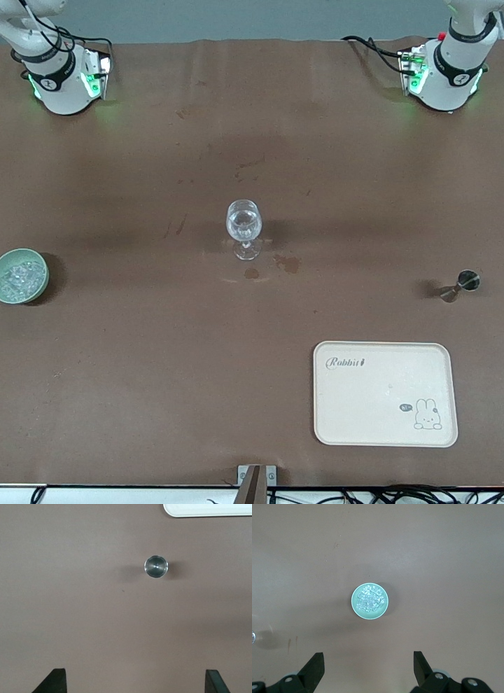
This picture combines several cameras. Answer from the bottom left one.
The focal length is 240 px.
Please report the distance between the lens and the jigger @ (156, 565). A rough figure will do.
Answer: 591 mm
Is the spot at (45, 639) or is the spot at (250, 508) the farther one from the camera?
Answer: the spot at (45, 639)
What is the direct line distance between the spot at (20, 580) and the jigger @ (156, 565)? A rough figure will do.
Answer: 358 mm
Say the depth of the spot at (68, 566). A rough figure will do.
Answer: 623 mm
